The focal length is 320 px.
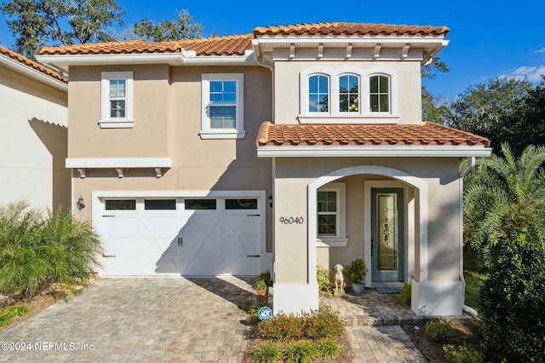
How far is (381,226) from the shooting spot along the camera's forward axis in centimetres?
941

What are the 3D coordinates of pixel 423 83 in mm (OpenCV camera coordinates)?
(12308, -7939, 26312)

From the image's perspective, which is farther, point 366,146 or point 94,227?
point 94,227

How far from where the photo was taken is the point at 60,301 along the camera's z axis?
8750mm

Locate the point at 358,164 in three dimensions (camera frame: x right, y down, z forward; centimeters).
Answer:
(196, -38, 741)

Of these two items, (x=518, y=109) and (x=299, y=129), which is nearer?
(x=299, y=129)

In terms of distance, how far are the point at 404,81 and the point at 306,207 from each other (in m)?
5.11

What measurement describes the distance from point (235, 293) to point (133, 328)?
117 inches

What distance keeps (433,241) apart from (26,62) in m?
13.6

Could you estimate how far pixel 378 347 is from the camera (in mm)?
6238

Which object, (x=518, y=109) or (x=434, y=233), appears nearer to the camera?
(x=434, y=233)

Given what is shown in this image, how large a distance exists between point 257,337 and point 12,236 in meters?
6.93

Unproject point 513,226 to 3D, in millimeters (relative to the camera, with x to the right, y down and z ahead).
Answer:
(7360, 1363, 9852)

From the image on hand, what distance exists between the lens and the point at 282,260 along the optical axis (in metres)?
7.21

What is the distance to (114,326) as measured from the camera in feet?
23.6

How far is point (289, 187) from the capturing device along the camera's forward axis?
725cm

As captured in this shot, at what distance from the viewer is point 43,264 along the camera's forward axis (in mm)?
8047

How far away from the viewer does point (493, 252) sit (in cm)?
919

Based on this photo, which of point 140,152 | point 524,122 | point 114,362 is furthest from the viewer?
point 524,122

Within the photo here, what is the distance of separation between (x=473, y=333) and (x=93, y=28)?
29.8m

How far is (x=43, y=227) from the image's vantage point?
9.03 meters

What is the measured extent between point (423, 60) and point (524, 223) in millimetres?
5809

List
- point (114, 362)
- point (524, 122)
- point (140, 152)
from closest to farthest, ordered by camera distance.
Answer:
1. point (114, 362)
2. point (140, 152)
3. point (524, 122)
